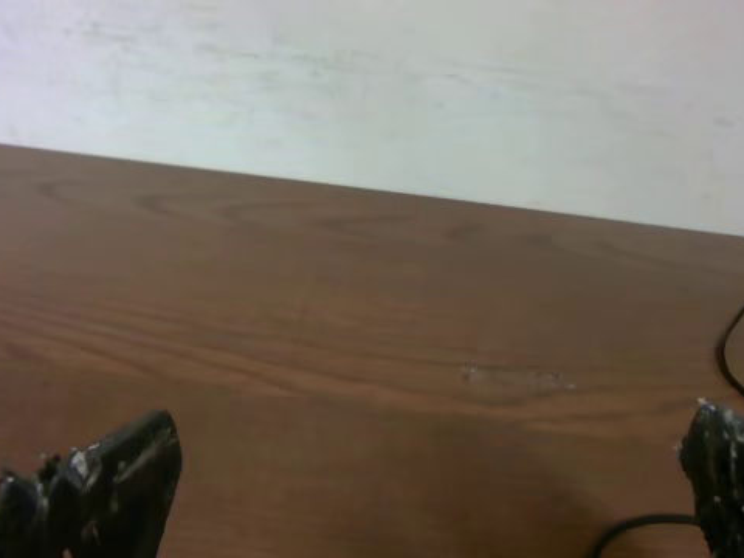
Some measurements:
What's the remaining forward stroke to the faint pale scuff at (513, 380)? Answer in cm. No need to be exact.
About 22 centimeters.
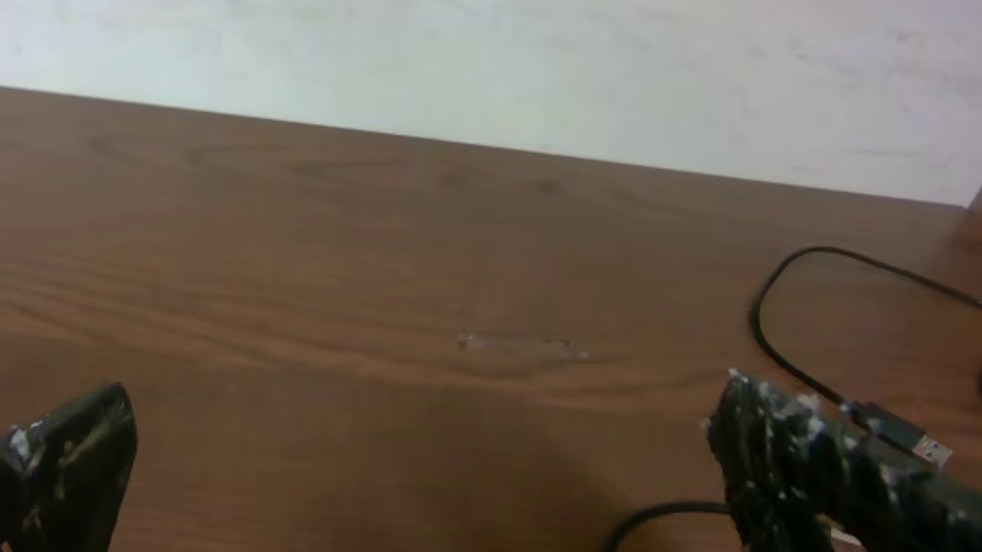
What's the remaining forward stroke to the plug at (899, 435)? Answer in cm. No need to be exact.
About 17 centimeters.
